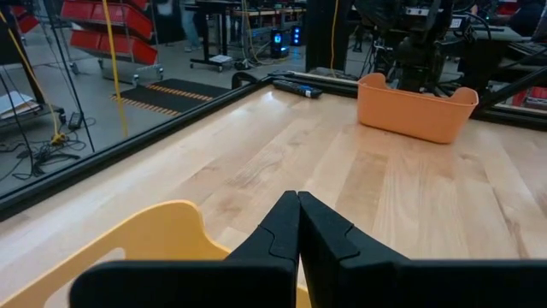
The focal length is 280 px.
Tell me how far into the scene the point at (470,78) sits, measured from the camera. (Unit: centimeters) 94.0 cm
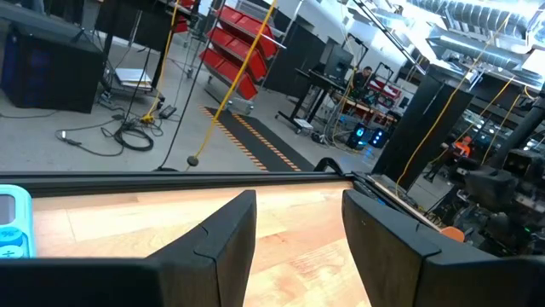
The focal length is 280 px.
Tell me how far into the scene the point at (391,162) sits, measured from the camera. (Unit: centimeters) 393.6 cm
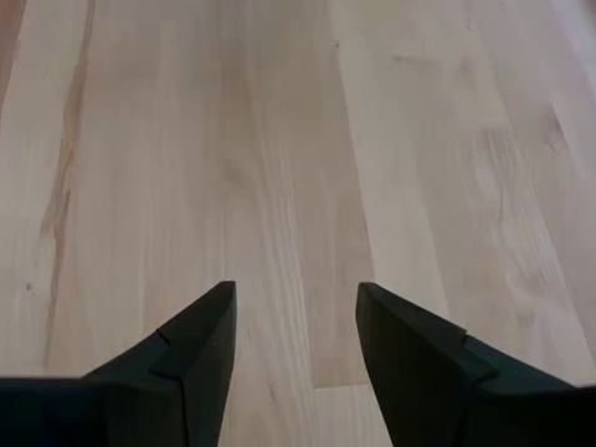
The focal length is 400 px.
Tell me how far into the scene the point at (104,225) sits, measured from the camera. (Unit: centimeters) 22.9 cm
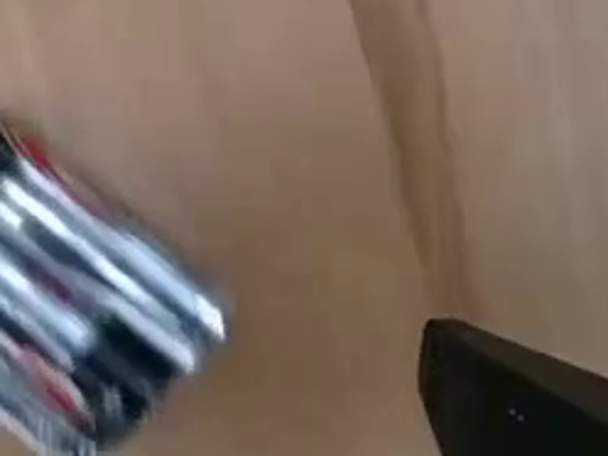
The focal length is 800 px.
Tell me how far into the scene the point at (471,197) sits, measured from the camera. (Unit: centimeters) 12.3 cm
